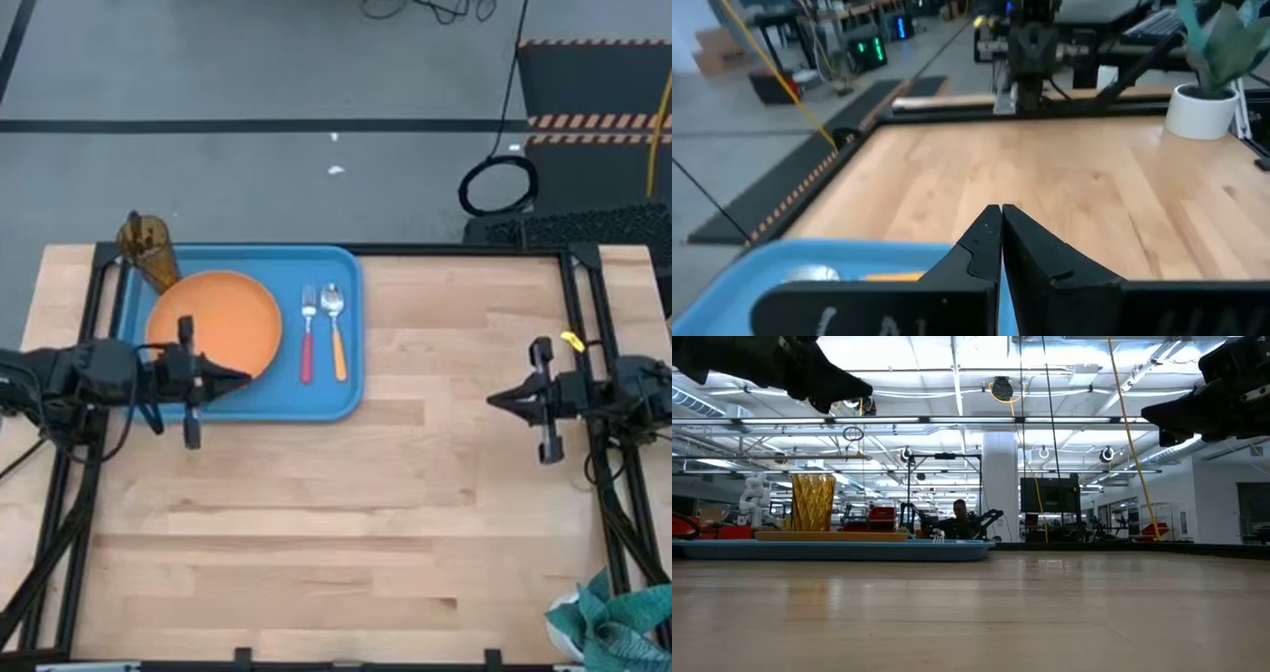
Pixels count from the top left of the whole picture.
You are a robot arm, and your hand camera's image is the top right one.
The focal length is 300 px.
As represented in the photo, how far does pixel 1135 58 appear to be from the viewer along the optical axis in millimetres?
840

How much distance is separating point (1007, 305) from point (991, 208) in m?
0.226

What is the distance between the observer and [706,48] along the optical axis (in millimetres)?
5190

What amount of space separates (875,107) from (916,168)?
9.749 ft

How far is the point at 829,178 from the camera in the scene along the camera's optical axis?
0.552 metres

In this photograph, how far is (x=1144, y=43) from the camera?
832mm

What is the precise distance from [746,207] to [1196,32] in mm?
2436

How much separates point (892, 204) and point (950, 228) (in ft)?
0.376

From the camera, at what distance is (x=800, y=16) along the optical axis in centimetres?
399.5

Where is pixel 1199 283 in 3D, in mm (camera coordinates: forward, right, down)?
(35, 27, 13)

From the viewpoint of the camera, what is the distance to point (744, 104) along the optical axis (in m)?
3.979

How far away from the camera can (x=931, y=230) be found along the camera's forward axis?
421 mm

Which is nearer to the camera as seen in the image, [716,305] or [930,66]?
[716,305]

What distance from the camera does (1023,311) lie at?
78 millimetres

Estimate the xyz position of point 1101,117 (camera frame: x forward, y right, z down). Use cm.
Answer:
(65.6, 28.0, -11.5)

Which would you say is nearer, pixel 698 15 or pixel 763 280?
pixel 763 280
